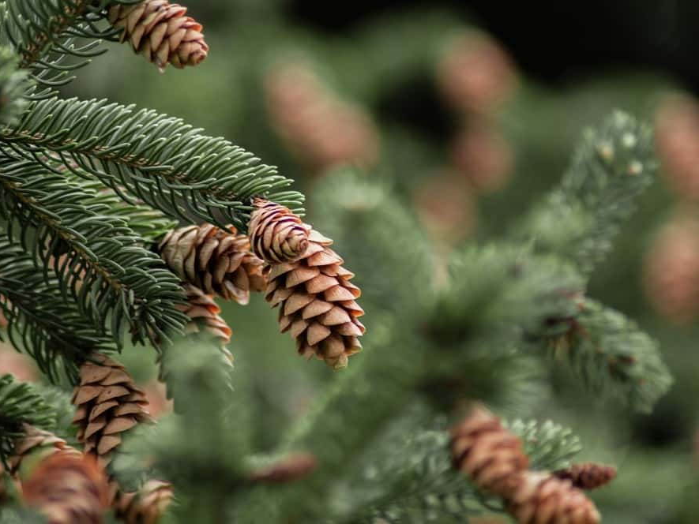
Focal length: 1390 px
The vector from the reddish pine cone tip at (486,451) to the hanging pine cone at (316,299) has a length of 0.063 m.
In this photo, of the surface at (634,363) and the reddish pine cone tip at (486,451), the more distant one is the surface at (634,363).
The z-distance from the camera to the hanging pine cone at (316,299) is 0.385 m.
The pine branch at (153,160) sits 0.406 m from the camera.
In this image, the depth of the surface at (462,440) is roughly 0.392 m.
The camera sees the surface at (475,299) at a depth of 0.352 m.
Measured point to point, the surface at (198,310) and the surface at (475,299) are 0.095 m apart.
The depth of the surface at (198,310) is 0.411 m.
